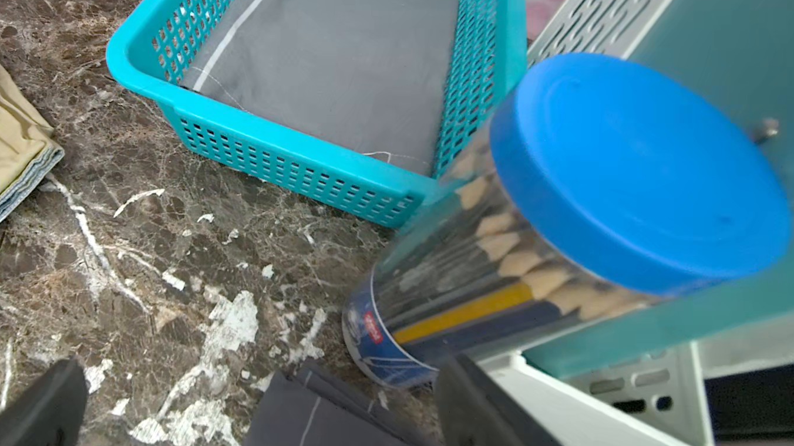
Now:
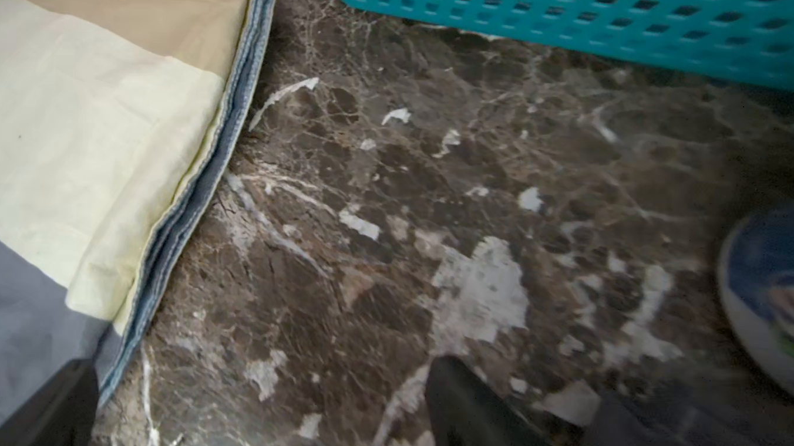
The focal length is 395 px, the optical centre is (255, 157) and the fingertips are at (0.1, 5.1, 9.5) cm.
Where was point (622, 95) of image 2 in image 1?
[319, 220]
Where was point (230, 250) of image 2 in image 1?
[86, 293]
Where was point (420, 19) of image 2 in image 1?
[226, 164]
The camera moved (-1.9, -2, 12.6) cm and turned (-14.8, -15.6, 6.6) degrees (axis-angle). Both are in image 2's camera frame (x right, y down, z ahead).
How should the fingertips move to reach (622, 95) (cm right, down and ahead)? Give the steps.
In image 1: (319, 220)
Lens distortion: small
With the camera's turn undone = (319, 220) rotated by (14.8, 15.6, -6.6) degrees = (439, 103)
Shift in x = 439 - 622 = -183 px
Pixels from centre = 439 - 255 = 184 px
Depth = (focal length × move right - pixels from centre × move ahead) / shift = (395 × (-1.9) - 184 × 12.6) / (-183) = (-750.5 - 2318.4) / (-183) = -3068.9 / (-183) = 16.8 cm
Right of the camera ≈ 15.7 cm
Down from the camera ≈ -2.5 cm
Offset = (right, down, depth) - fingertips = (15.7, -2.5, 16.8) - (0.1, 5.1, 9.5) = (15.6, -7.6, 7.3) cm
Between the fingers? no
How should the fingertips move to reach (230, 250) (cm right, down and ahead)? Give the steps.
In image 1: (86, 293)
Lens distortion: small, but non-square pixels can throw off triangulation
Depth ≈ 18.4 cm
Right of the camera ≈ -1.2 cm
Down from the camera ≈ 4.0 cm
Offset = (right, down, depth) - fingertips = (-1.2, 4.0, 18.4) - (0.1, 5.1, 9.5) = (-1.3, -1.1, 8.9) cm
Between the fingers? no
